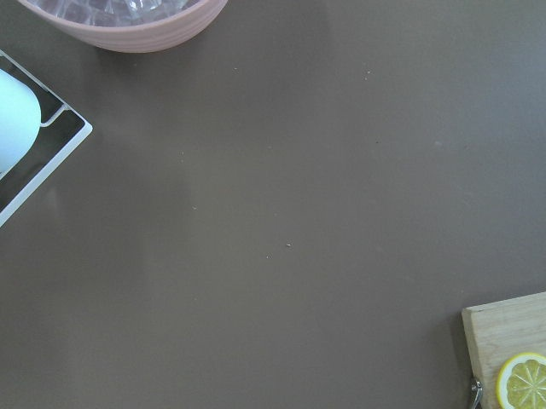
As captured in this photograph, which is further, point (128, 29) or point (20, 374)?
point (20, 374)

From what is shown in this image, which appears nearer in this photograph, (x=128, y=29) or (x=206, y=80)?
(x=128, y=29)

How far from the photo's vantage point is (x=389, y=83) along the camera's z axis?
1.266ft

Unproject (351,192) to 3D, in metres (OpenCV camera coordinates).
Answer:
(0.073, -0.013, 0.369)

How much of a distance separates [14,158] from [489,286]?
15.82 inches

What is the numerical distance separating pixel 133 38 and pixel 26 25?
0.514 feet

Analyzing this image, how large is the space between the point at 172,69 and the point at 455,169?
28.4 centimetres

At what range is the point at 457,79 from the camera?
0.392 meters

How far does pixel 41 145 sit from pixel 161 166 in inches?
4.13

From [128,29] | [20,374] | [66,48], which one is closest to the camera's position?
[128,29]

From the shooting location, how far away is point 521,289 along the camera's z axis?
37.1cm

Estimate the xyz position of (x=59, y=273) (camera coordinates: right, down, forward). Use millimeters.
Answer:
(-183, 58, 340)

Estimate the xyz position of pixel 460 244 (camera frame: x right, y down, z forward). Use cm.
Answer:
(17.5, 3.5, 37.2)

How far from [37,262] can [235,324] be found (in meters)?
0.178

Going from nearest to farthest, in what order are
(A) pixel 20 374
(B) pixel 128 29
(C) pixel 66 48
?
(B) pixel 128 29 < (A) pixel 20 374 < (C) pixel 66 48

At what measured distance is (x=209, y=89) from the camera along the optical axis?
0.370m

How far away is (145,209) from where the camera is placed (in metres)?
0.352

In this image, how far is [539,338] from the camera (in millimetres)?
348

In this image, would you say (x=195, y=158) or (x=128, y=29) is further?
(x=195, y=158)

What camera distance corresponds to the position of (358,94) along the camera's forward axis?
15.04 inches

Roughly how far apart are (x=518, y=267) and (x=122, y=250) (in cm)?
36.4

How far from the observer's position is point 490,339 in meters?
0.344

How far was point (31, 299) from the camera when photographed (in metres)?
0.335
